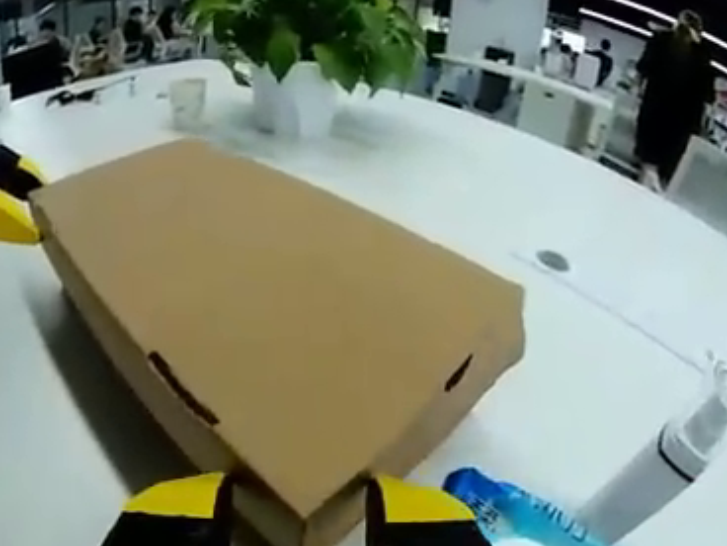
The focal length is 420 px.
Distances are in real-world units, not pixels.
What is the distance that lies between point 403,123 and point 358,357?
0.747 m

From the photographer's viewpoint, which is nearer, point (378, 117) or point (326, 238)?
point (326, 238)

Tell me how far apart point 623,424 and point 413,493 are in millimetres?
239

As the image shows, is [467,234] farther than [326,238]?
Yes

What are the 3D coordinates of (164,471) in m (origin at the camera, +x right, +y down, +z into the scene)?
(-0.099, 0.104, 0.180)

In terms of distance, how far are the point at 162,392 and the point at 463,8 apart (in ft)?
19.121

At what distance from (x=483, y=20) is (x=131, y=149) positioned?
5.368 metres

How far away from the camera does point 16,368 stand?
20.5 centimetres

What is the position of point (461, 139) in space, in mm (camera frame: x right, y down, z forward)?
(196, -257, 773)

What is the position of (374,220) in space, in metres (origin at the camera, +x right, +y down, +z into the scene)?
(0.006, -0.028, 0.224)

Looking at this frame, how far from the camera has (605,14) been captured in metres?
4.495

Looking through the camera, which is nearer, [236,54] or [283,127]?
[236,54]

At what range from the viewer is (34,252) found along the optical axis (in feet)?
1.025

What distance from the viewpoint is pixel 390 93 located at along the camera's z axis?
108.6cm

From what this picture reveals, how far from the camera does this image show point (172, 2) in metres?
4.887

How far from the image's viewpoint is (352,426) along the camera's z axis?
0.388 ft

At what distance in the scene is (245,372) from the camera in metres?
0.129

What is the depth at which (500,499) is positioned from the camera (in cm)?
16.1

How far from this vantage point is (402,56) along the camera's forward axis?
1.843ft

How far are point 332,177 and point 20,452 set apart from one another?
0.449 metres

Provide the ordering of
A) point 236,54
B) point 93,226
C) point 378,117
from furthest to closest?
point 378,117 → point 236,54 → point 93,226

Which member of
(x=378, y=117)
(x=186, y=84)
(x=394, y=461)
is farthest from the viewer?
(x=378, y=117)

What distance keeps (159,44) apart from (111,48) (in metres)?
0.754
